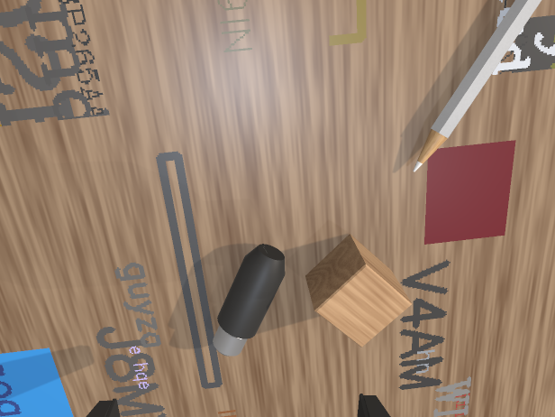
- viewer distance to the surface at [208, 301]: 20.1 centimetres
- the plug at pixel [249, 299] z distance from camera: 18.1 centimetres
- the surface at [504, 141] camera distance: 18.3 centimetres
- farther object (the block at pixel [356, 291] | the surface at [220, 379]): the surface at [220, 379]
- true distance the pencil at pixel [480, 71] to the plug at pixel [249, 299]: 12.3 centimetres
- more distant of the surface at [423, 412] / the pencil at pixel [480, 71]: the surface at [423, 412]
